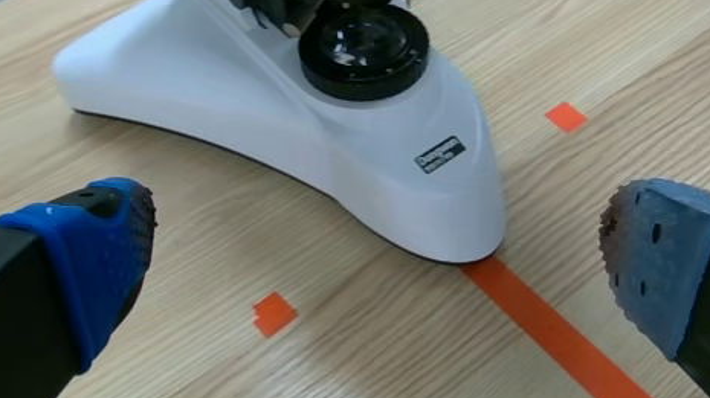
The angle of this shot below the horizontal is 53 deg.
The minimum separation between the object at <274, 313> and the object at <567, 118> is 7.7 inches.
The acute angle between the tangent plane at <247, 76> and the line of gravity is 64 deg.
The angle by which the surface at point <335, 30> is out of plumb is 85 deg.
